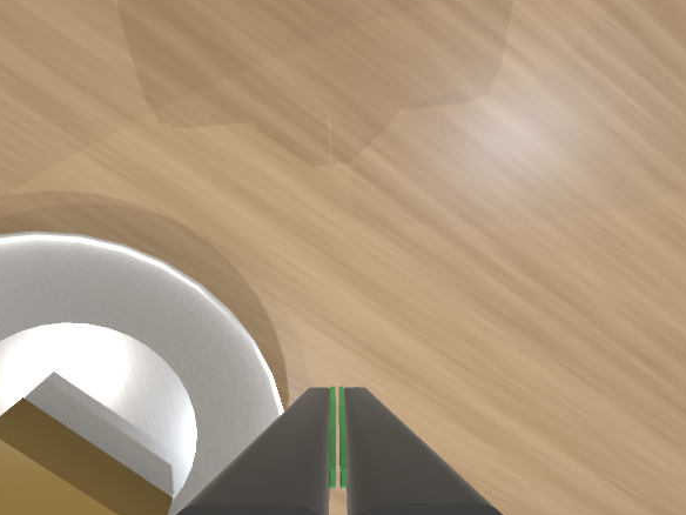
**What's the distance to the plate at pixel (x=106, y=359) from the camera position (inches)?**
Looks like 7.6 in.

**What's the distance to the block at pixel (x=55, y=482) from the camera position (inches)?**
Looks like 6.6 in.

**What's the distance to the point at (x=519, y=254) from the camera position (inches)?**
Looks like 8.6 in.

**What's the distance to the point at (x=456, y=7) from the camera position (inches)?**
Looks like 7.9 in.

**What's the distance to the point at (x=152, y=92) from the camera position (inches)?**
Looks like 7.4 in.

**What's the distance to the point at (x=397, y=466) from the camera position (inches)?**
Looks like 3.0 in.

